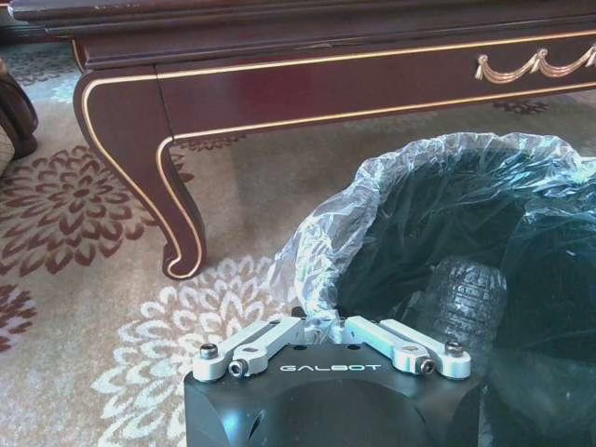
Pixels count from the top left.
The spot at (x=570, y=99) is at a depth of 138.2 cm.
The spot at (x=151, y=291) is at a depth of 73.9 cm.
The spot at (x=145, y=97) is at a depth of 51.0 cm.
